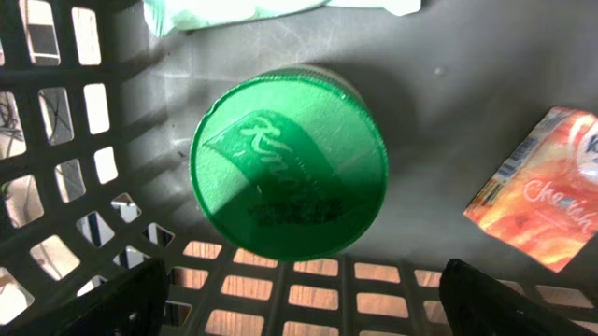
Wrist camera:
Moving at the same steady speed straight from the camera, which could the gripper reach first, the orange snack packet located at 541,190 or the round green lid? Answer in JSON.
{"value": "the round green lid"}
First claim: the orange snack packet located at 541,190 is not nearer the camera than the round green lid. Second claim: the round green lid is not nearer the camera than the orange snack packet located at 541,190. Which is accurate, the first claim or the second claim? Answer in JSON.
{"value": "the first claim"}
Suppose a gust pushed the round green lid leftward in the camera's view. Would that bring it nearer to the orange snack packet located at 541,190 side to side? Answer in JSON.
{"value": "no"}
A point one quarter of the way from the round green lid toward the orange snack packet located at 541,190 lies on which side of the round green lid, right or left? Answer in JSON.
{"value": "right"}
